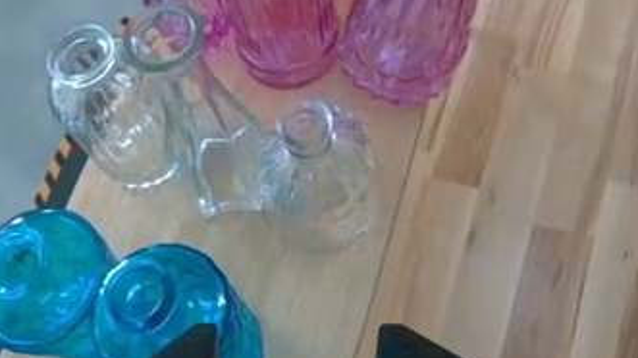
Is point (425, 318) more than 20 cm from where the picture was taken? Yes.
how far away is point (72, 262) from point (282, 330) 11.7 cm.
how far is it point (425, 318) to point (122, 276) 28.2 cm.
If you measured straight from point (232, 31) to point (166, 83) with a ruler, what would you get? 11.5 cm.
